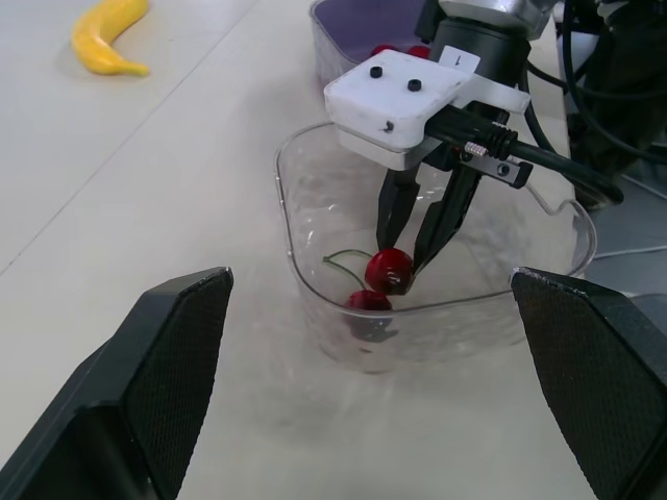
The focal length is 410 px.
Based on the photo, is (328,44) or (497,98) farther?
(328,44)

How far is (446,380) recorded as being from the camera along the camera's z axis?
0.756 ft

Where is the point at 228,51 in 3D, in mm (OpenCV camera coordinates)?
(-121, -223, 461)

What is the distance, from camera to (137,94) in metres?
0.41

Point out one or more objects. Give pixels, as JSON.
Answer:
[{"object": "clear bowl", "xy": [287, 206]}]

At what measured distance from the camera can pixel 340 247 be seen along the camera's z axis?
28.7 cm

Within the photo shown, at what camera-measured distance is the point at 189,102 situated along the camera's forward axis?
400 mm

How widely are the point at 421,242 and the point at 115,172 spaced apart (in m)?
0.26

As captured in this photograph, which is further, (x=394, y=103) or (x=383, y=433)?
(x=383, y=433)

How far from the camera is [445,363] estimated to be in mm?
236

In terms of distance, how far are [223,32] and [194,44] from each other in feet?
0.13

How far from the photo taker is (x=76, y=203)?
1.041 feet

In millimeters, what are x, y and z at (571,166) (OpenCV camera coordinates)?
(86, -30, 150)

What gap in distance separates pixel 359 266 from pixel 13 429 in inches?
8.41

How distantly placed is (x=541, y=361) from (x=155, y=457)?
7.7 cm

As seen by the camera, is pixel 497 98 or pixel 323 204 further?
pixel 323 204

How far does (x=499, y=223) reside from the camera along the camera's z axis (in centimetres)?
30.1

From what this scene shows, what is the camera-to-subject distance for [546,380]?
8.6cm
